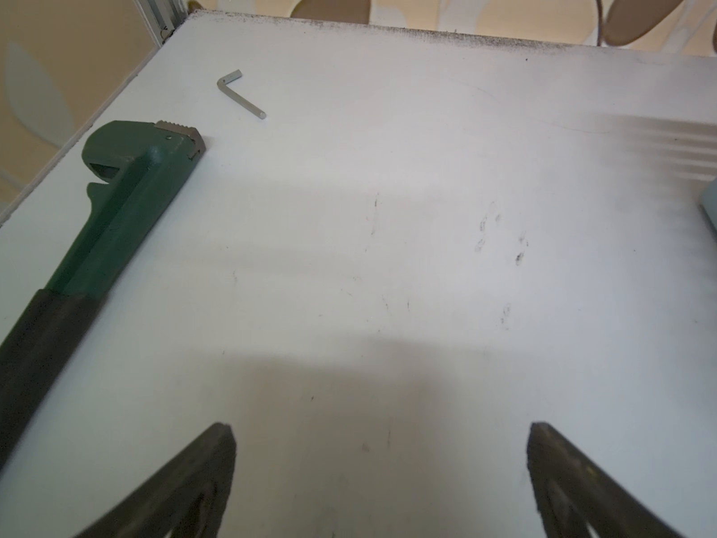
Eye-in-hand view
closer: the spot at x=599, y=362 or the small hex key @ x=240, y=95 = The spot at x=599, y=362
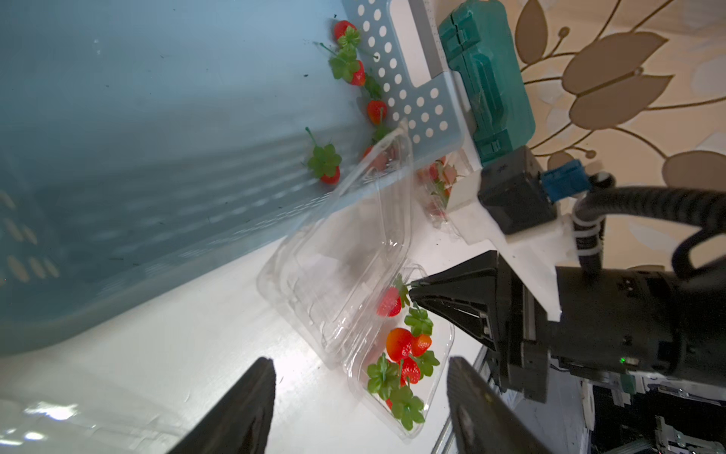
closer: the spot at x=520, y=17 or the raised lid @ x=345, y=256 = The raised lid @ x=345, y=256
